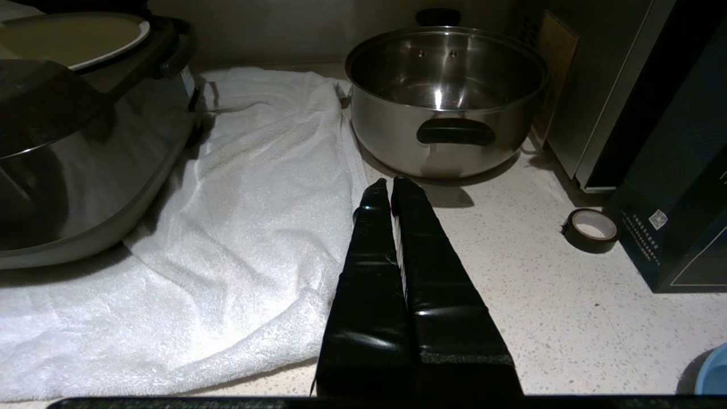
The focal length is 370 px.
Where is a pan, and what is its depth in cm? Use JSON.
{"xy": [445, 96], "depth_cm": 56.2}
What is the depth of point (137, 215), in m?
0.39
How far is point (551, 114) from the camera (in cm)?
47.4
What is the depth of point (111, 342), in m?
0.32
